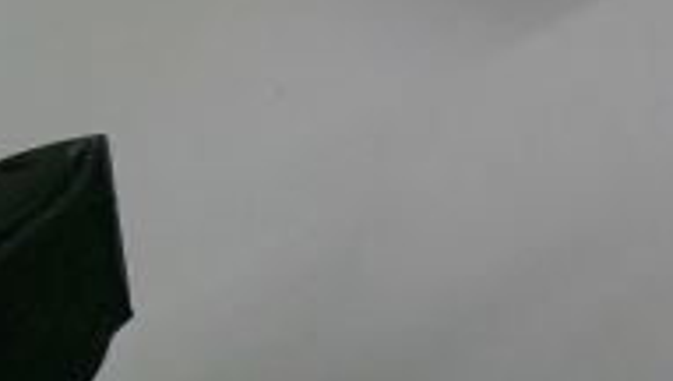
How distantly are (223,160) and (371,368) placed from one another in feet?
0.246

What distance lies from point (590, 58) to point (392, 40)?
6.1 cm

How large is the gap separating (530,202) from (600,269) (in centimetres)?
2.6

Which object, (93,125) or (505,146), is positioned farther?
(93,125)

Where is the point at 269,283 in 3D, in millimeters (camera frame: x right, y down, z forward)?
(-16, 23, 193)

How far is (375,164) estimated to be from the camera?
8.28 inches

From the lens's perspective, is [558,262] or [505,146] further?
[505,146]

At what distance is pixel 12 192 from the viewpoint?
0.082 meters

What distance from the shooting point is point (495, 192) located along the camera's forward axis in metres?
0.200

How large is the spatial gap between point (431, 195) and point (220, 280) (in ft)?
0.189

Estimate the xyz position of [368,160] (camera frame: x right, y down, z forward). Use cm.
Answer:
(0.9, -0.8, 21.1)

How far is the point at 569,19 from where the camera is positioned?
0.770 ft

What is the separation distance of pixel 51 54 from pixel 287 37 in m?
0.074

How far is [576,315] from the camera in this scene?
0.578ft

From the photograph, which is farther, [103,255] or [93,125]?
[93,125]

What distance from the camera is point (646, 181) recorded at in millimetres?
195

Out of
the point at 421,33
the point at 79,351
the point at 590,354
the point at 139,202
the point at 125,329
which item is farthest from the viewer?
the point at 421,33

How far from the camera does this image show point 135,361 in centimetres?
18.5

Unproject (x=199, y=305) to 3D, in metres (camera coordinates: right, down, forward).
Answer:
(-0.032, 0.027, 0.192)

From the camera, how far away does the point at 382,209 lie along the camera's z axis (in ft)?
0.660

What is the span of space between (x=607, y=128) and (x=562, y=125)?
0.042 ft

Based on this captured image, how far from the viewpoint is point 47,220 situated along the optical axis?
0.266 feet

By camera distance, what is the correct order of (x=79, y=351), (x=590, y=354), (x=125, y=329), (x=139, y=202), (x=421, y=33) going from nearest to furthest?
(x=79, y=351) → (x=590, y=354) → (x=125, y=329) → (x=139, y=202) → (x=421, y=33)
